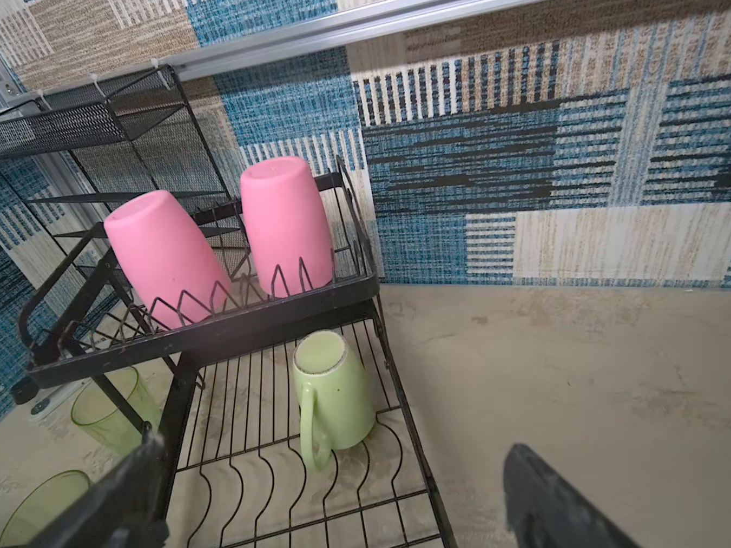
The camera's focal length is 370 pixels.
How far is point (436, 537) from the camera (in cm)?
32.9
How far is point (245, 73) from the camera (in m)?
0.536
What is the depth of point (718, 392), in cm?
38.3
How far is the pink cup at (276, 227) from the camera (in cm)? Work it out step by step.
True size: about 7.0 cm
Endpoints: (248, 235), (325, 216)
Size in the image = sqrt((325 - 248)^2 + (235 - 216)^2) = 79 px
Distance from the camera = focal length * true size / size in the image = 370 * 7.0 / 79 = 32.8 cm
